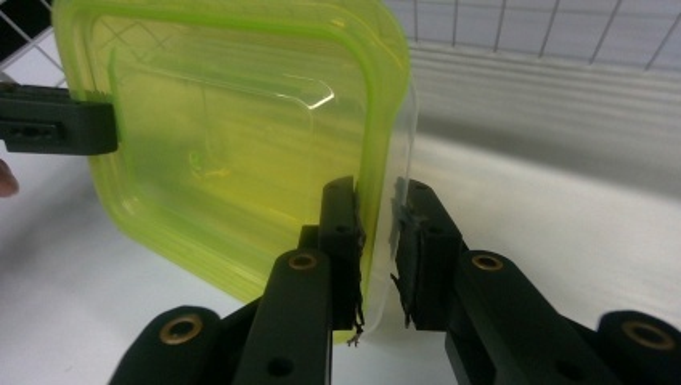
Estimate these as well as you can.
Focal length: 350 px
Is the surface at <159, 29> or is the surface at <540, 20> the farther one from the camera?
The surface at <540, 20>.
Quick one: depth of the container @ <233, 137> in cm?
16.7 cm.
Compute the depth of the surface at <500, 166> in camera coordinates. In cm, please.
17.1 cm.
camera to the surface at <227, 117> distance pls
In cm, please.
16.6 cm.
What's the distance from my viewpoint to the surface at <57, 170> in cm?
26.8 cm.
